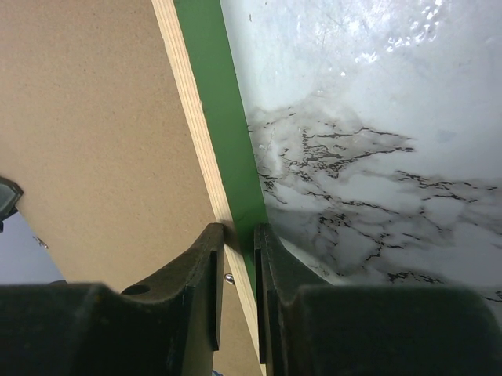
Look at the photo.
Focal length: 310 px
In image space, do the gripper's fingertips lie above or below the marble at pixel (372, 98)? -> Below
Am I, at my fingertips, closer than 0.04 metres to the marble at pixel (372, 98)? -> No
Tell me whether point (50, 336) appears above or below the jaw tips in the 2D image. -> Below
